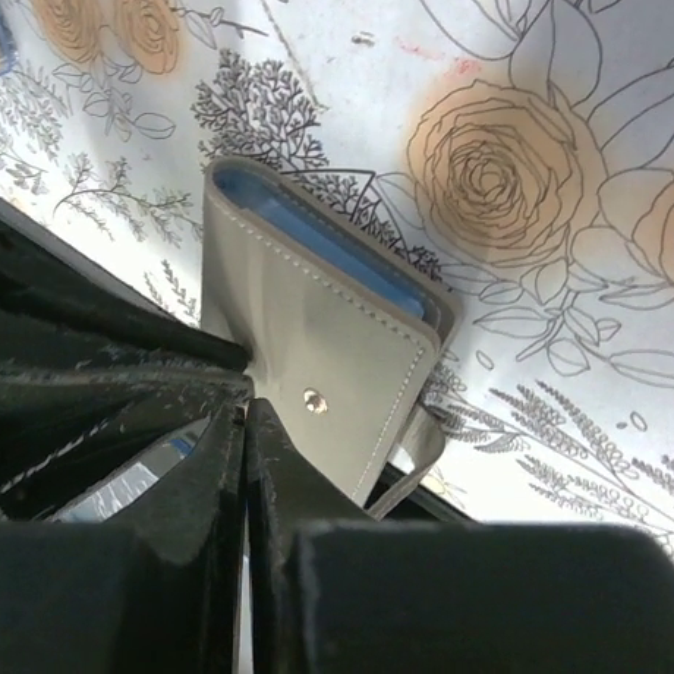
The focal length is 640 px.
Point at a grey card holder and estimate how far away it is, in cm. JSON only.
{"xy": [342, 318], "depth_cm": 15.4}
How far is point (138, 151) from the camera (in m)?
0.21
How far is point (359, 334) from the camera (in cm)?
15.2
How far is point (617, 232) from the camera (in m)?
0.11
